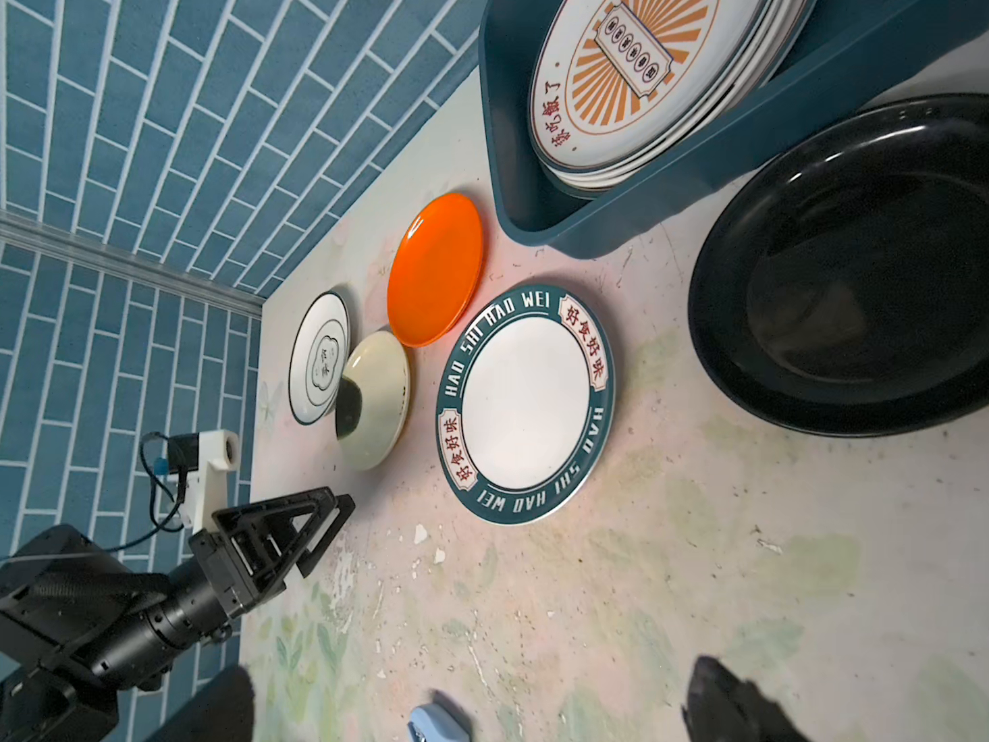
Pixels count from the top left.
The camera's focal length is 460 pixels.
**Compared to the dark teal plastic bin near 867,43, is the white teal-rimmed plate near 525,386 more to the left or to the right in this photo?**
left

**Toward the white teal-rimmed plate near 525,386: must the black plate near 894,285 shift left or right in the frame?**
left

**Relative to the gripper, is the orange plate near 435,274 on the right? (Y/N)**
N

